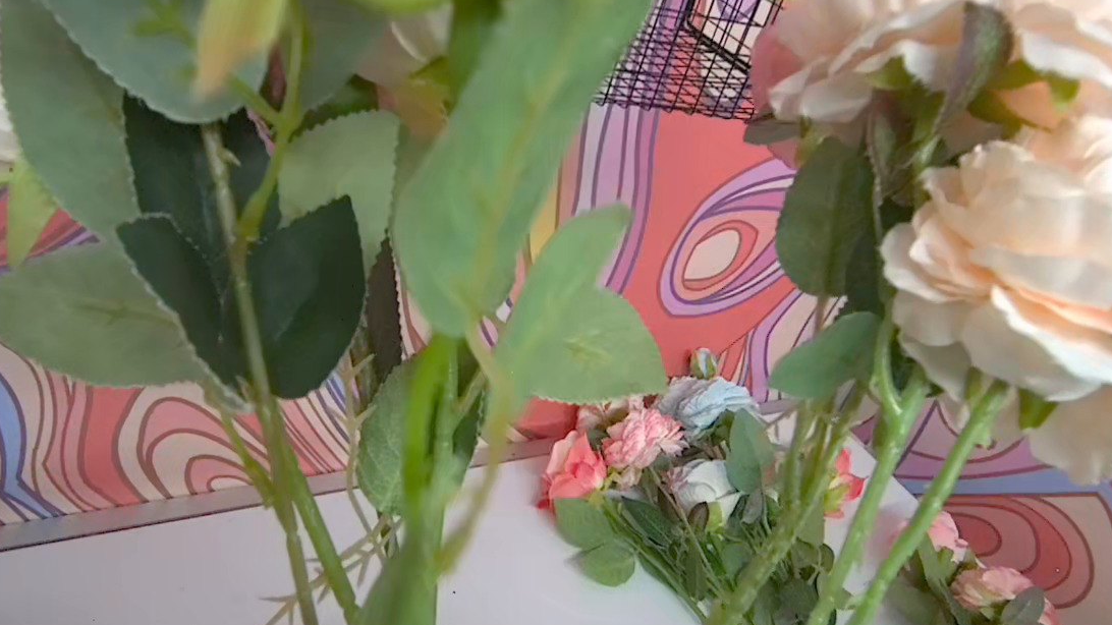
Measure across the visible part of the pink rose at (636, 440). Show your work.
Physical size ≈ 7.1 cm
Edge pixels: (604, 455), (676, 422)
Apparent size = √((676 − 604)² + (455 − 422)²) = 79 px
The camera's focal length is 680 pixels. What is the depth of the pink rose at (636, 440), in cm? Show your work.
Depth = focal length × physical size / apparent size = 680 × 7.1 / 79 = 61.1 cm
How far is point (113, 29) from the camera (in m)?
0.106
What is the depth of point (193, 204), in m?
0.132
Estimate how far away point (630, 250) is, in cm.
62.7
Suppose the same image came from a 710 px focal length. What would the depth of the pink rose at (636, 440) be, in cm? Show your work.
Depth = focal length × physical size / apparent size = 710 × 7.1 / 79 = 63.8 cm
